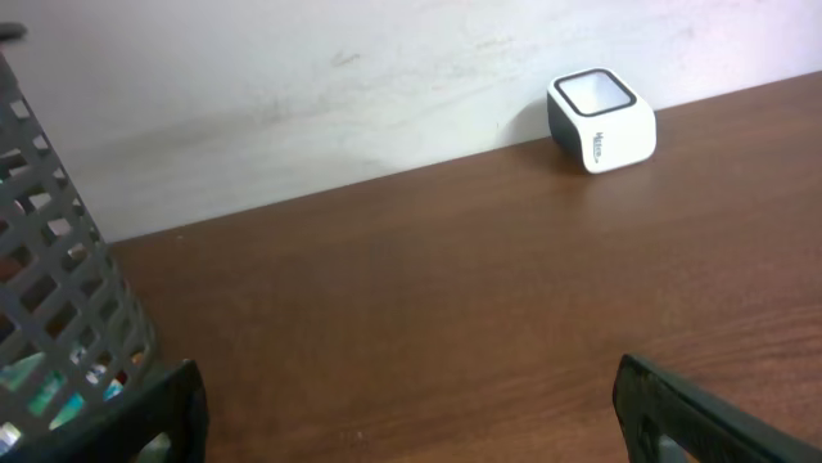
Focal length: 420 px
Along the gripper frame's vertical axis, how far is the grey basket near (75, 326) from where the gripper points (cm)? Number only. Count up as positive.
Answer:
-10.0
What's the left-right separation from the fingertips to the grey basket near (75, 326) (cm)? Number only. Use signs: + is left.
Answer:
21.8
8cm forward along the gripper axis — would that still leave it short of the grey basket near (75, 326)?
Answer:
yes
